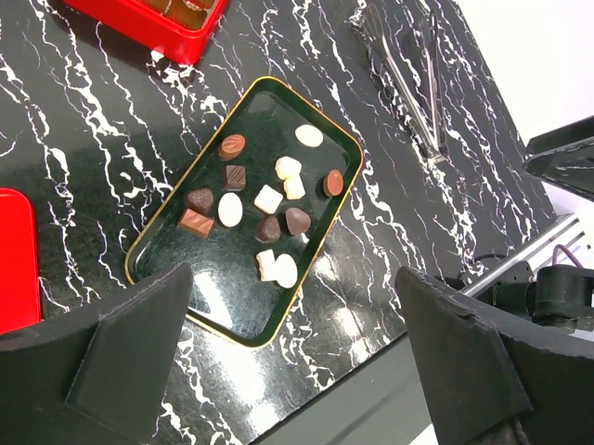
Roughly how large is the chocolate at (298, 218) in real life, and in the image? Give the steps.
Real span ≈ 3.2 cm
Opposite edges: (296, 208), (301, 233)
Apparent span = √((301 − 296)² + (233 − 208)²) = 25 px
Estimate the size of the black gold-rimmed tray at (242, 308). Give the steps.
Real span ≈ 31.2 cm
Opposite edges: (188, 314), (316, 109)
Apparent span = √((316 − 188)² + (314 − 109)²) = 242 px
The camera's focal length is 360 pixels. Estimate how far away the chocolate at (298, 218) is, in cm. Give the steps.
Depth = focal length × real span / apparent span = 360 × 3.2 / 25 = 46.1 cm
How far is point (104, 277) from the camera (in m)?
0.37
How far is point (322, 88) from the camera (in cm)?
53.4
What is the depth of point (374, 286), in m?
0.50
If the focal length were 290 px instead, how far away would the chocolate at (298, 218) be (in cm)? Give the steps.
Depth = focal length × real span / apparent span = 290 × 3.2 / 25 = 37.1 cm
